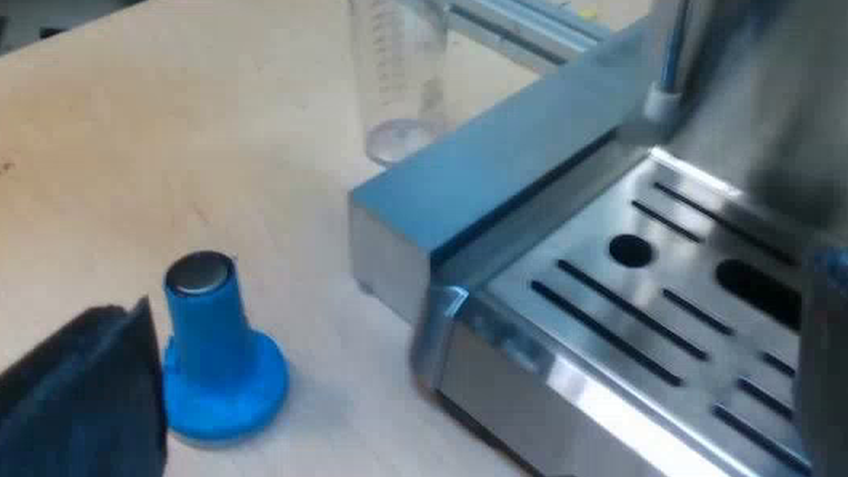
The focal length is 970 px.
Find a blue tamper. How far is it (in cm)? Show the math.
Position in the image: (224, 370)
Edge pixels: (225, 256), (225, 440)
Size in pixels = 440 − 256 = 184 px
Actual size ≈ 7.1 cm
Depth = focal length × actual size ÷ size in pixels = 970 × 7.1 ÷ 184 = 37.4 cm
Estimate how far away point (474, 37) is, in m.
0.594
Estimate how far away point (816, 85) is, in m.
0.357
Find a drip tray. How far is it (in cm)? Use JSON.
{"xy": [664, 287], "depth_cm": 36.1}
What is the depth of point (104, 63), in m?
0.571
